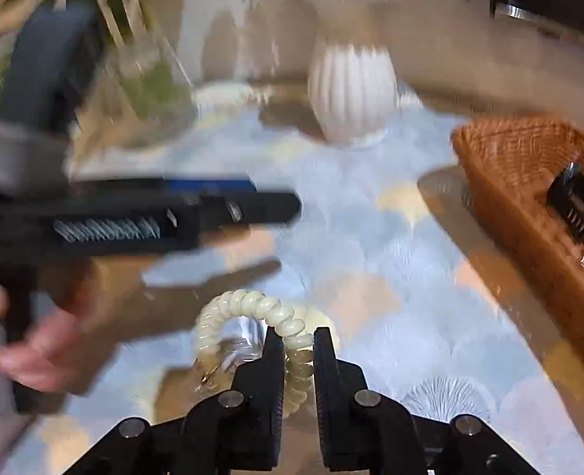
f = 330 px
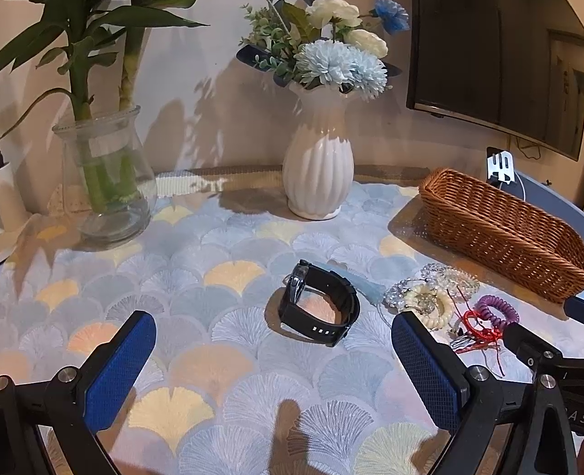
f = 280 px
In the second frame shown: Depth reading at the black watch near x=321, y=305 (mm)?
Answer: 244
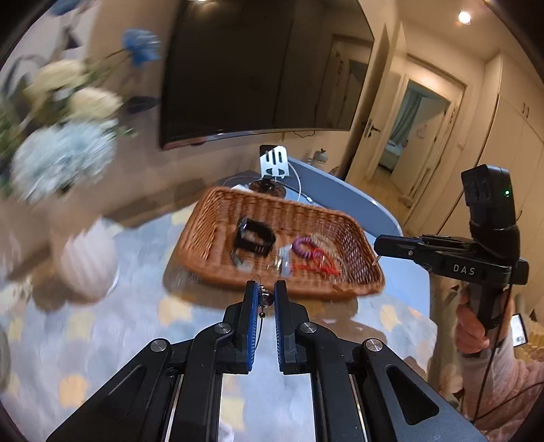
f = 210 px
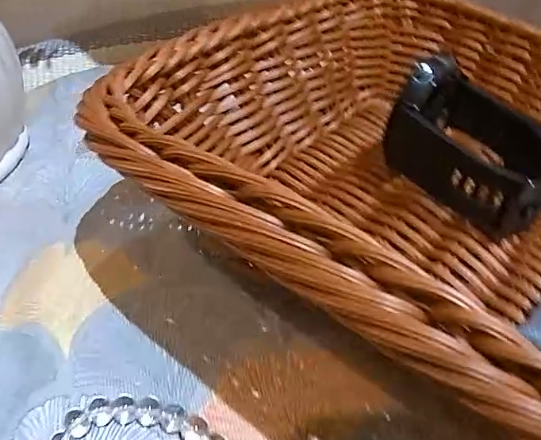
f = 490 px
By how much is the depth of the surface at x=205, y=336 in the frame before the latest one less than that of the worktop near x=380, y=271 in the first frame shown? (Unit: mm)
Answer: 153
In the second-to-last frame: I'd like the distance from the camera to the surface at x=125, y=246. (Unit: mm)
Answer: 282
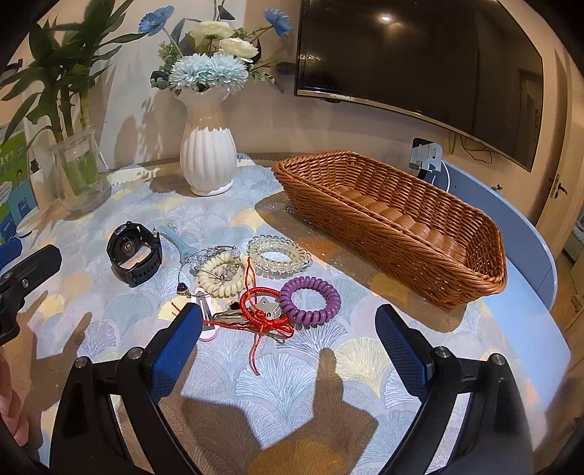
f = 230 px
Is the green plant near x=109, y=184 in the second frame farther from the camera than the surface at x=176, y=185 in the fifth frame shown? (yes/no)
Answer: No.
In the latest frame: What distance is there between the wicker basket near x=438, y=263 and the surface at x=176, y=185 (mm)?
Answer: 414
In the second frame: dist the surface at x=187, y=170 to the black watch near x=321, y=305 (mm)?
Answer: 298
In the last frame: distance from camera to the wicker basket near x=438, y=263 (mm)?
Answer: 151
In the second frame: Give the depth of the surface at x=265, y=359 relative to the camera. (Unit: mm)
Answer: 193
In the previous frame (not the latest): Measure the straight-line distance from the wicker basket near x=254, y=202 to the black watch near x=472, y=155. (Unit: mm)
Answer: 79
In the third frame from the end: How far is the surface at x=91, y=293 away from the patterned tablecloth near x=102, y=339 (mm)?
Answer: 61
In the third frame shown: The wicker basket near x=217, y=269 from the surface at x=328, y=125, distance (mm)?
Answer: 651
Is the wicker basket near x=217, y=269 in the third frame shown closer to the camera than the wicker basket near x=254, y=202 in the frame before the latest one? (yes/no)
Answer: No.
